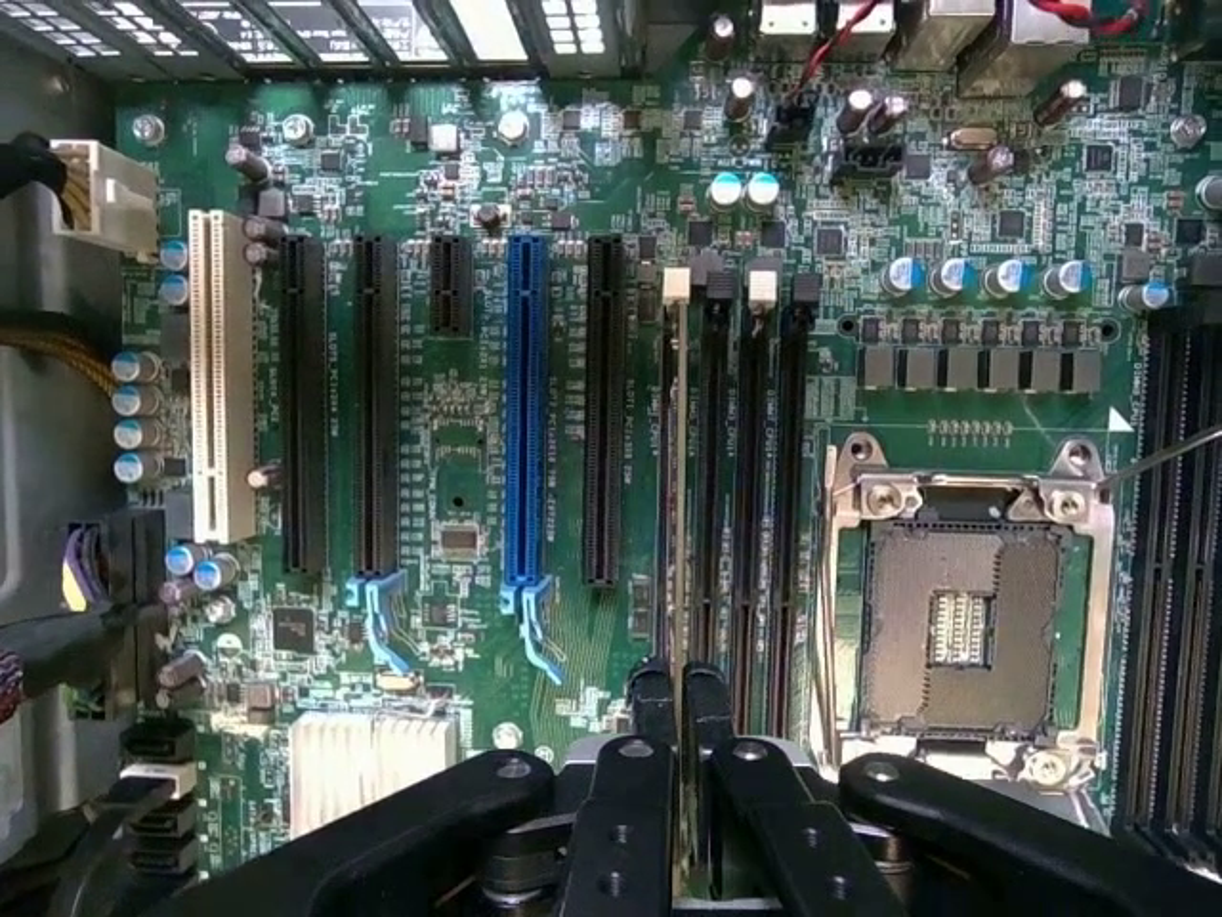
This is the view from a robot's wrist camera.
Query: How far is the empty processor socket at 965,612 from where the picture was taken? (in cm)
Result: 19.8 cm
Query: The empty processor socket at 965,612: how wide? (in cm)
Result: 4.8 cm
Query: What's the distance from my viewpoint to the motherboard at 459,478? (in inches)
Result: 8.1 in
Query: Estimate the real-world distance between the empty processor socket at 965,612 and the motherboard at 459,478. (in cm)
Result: 14.0 cm
